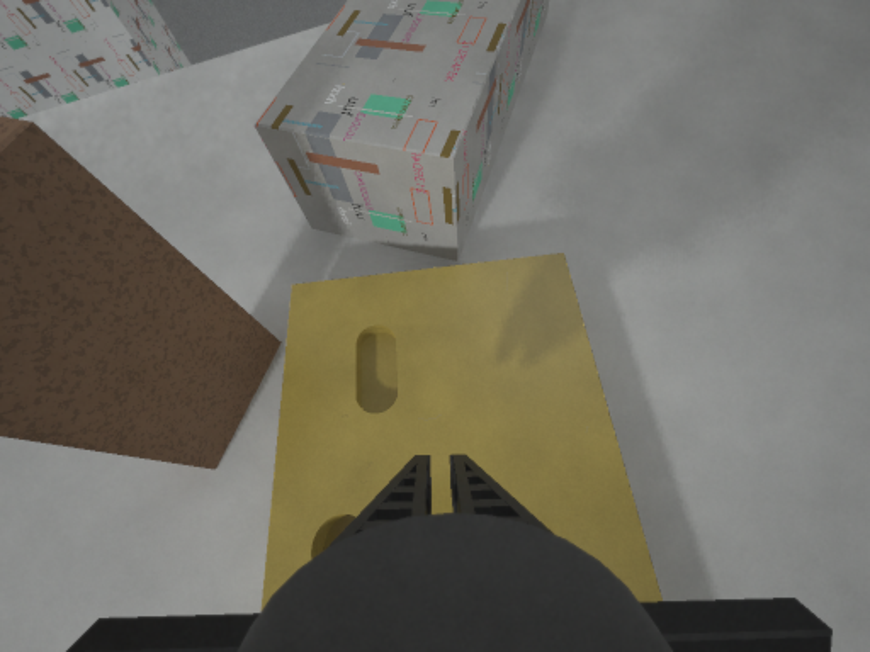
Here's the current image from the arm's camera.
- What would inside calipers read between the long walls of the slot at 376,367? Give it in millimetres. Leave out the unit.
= 18
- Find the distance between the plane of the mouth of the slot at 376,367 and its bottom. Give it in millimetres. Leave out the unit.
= 8
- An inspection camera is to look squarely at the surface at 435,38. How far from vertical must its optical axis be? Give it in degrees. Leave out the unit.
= 0
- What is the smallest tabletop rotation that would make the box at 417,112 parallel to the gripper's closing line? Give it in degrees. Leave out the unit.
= 70
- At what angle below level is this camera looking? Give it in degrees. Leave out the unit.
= 64
